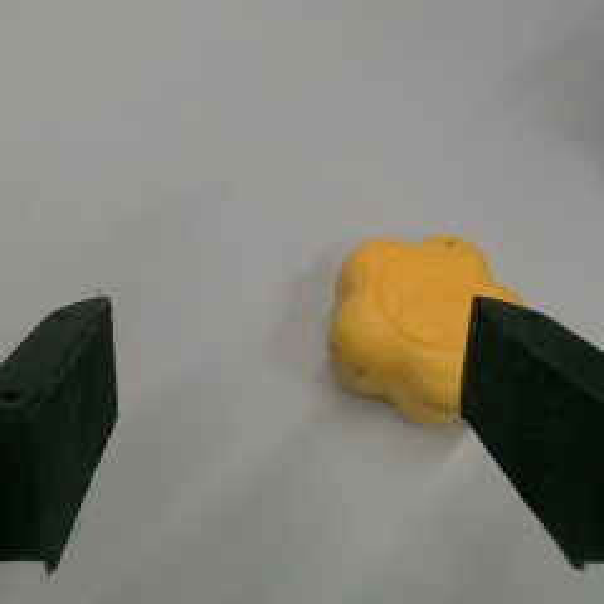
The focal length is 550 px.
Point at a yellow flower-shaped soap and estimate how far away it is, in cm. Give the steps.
Position in the image: (411, 283)
Opposite edges: (371, 393), (459, 237)
Apparent size = √((459 - 371)² + (393 - 237)²) = 179 px
Real size ≈ 6.1 cm
Distance = focal length · real size / apparent size = 550 · 6.1 / 179 = 18.7 cm
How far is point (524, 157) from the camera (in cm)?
25.4
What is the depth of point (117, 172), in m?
0.248
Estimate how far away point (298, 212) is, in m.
0.235
